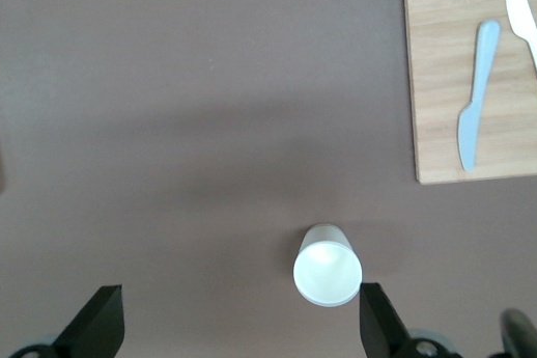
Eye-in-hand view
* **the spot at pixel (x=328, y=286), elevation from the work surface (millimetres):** 65
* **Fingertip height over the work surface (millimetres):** 353
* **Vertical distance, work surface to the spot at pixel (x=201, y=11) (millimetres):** 0
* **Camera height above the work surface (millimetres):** 501
